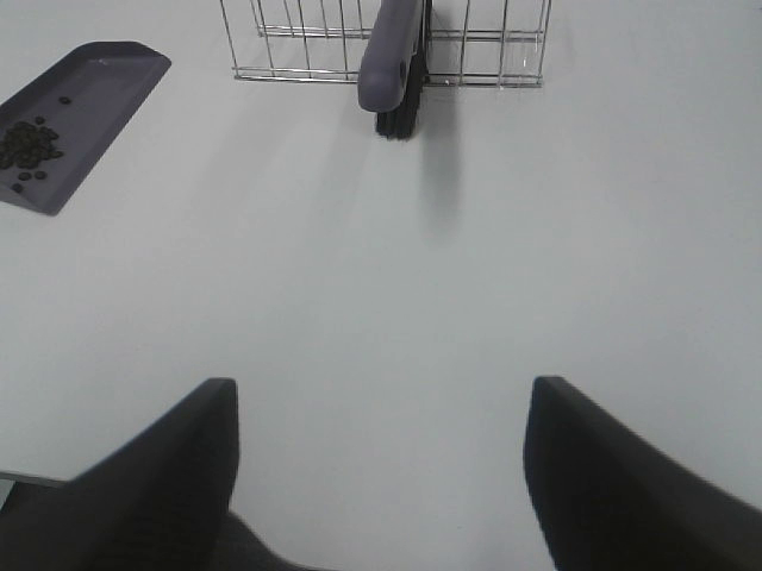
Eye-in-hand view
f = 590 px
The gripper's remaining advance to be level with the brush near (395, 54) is 29.4 cm.
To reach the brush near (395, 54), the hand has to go right.
